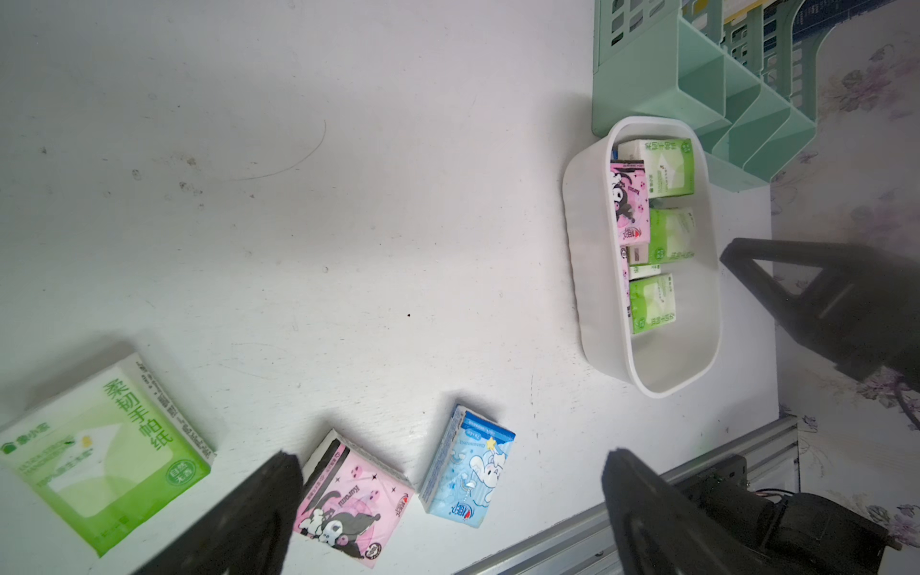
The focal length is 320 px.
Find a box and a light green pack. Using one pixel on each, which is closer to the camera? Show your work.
Box: pixel (467, 465), depth ≈ 25.0 cm
Light green pack: pixel (107, 450), depth ≈ 15.8 cm
Depths: 15.8 < 25.0
Answer: light green pack
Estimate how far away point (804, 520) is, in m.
0.352
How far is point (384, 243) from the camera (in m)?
0.252
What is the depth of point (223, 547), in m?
0.064
